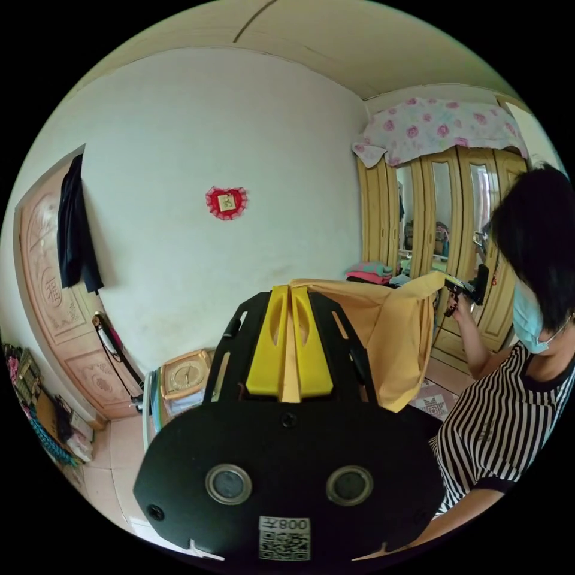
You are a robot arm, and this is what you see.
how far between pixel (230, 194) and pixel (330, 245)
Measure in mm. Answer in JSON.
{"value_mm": 1086}

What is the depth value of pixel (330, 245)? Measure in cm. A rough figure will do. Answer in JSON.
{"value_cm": 169}

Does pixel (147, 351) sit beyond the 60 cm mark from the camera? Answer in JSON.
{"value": true}

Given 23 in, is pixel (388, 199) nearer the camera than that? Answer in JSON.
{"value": false}

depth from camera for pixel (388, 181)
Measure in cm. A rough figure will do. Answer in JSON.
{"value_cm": 136}

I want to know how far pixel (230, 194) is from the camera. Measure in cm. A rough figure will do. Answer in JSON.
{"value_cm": 103}

